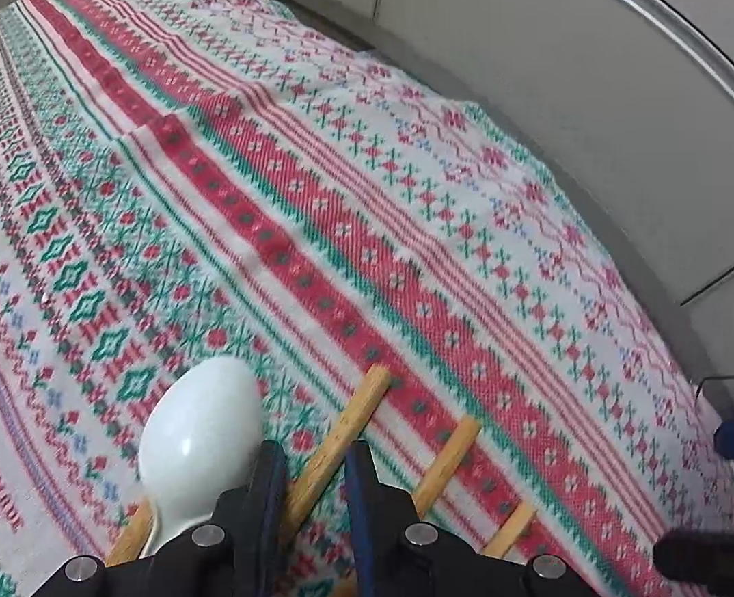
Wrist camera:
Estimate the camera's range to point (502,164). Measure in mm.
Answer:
approx. 206 millimetres
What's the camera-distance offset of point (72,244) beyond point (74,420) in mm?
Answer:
approx. 28 millimetres
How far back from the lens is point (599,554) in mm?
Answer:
approx. 127 millimetres
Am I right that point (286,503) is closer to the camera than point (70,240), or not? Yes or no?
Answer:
yes
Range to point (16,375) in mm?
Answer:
approx. 111 millimetres
